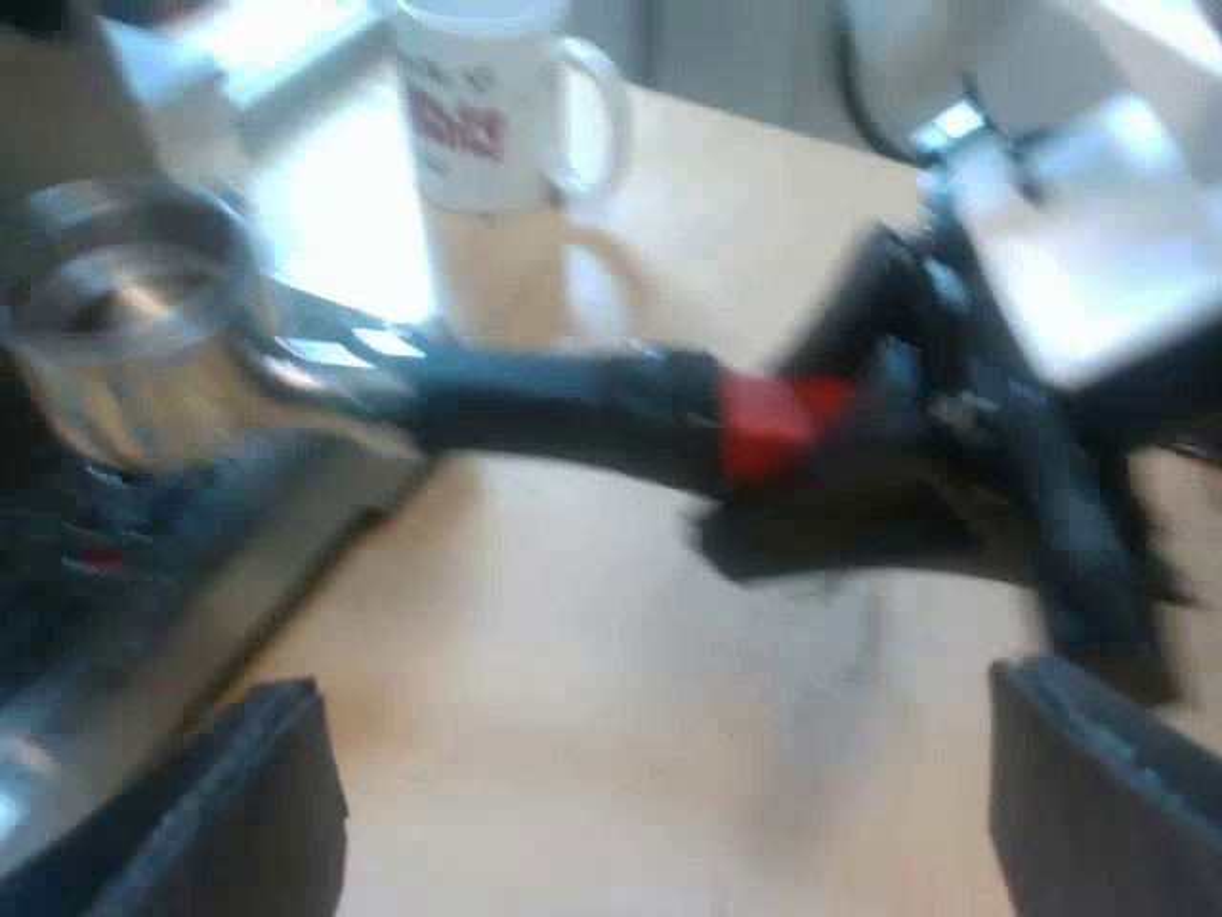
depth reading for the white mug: 53.7 centimeters
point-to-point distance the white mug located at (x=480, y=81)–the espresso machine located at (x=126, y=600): 30.5 centimeters
